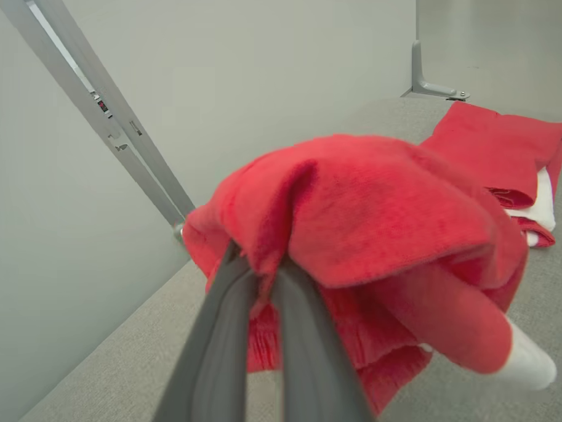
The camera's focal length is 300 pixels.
> I'd like to know how much farther point (61,260) is than point (21,4) from where the camera is.
6.7 in
> I'd like to know how much farther point (297,87) is than point (150,339) from where the camera is.
16.7 in
> I'd like to know how much farther point (32,236) is than point (40,413) from where the camera is.
6.1 in
